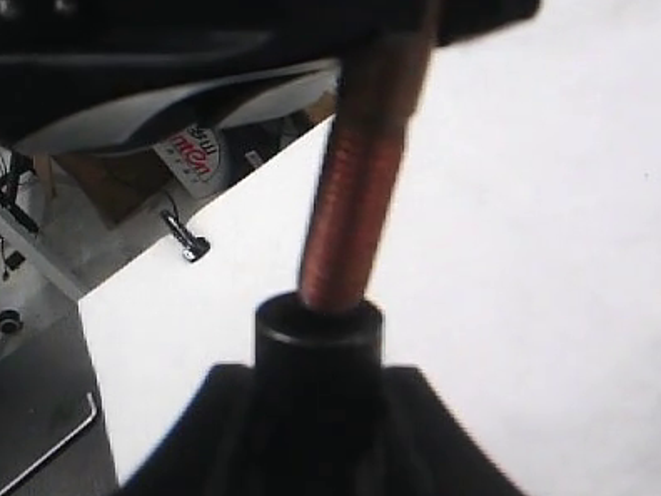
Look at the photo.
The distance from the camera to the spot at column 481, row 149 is 57 centimeters.
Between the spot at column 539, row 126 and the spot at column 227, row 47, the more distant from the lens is the spot at column 539, row 126.
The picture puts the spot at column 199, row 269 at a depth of 65 centimeters.
